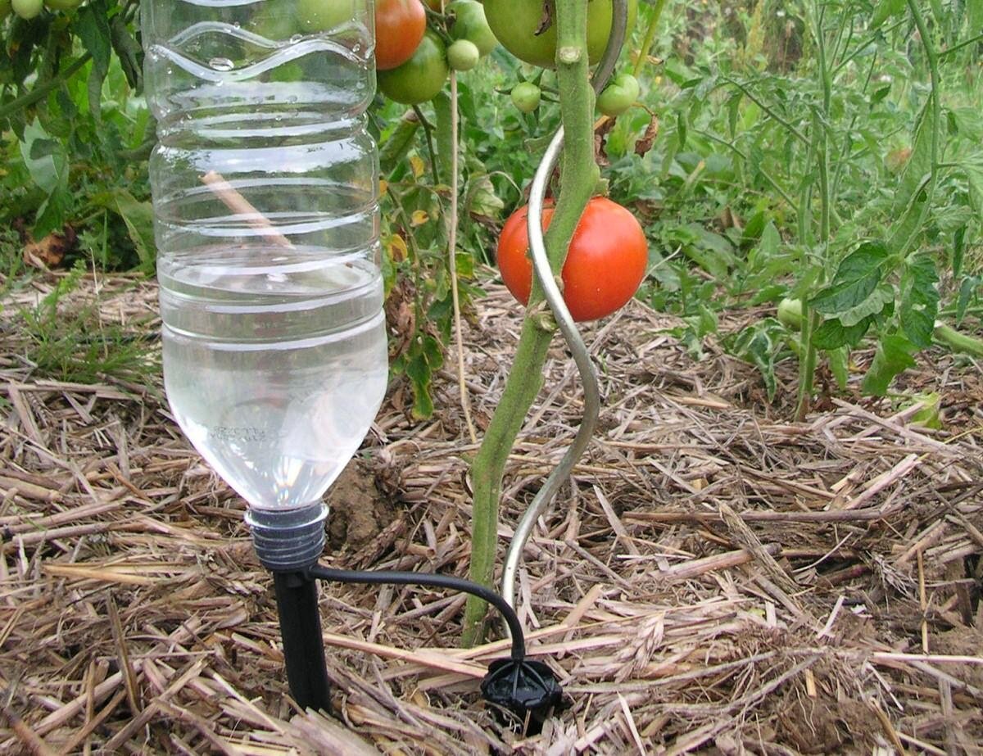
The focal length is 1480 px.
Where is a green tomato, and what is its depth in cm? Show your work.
Pixel: (417, 74)
Opposite edges: (389, 98), (443, 48)
Size in pixels = √((443 - 389)² + (98 - 48)²) = 74 px
True size ≈ 3.6 cm
Depth = focal length · true size / size in pixels = 1480 · 3.6 / 74 = 72.0 cm
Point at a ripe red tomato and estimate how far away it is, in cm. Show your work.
Pixel: (588, 260)
Opposite edges: (497, 258), (647, 260)
Size in pixels = √((647 - 497)² + (260 - 258)²) = 150 px
True size ≈ 6.5 cm
Depth = focal length · true size / size in pixels = 1480 · 6.5 / 150 = 64.1 cm
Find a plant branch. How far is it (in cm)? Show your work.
Pixel: (453, 251)
Opposite edges: (450, 74), (473, 442)
Size in pixels = √((473 - 450)² + (442 - 74)²) = 369 px
True size ≈ 20.9 cm
Depth = focal length · true size / size in pixels = 1480 · 20.9 / 369 = 83.8 cm
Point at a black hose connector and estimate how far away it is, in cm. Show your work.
Pixel: (503, 674)
Opposite edges: (313, 564), (559, 706)
Size in pixels = √((559 - 313)² + (706 - 564)²) = 284 px
True size ≈ 12.5 cm
Depth = focal length · true size / size in pixels = 1480 · 12.5 / 284 = 65.1 cm
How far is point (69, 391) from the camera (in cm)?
95.9
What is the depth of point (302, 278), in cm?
66.8
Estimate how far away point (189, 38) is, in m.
0.68
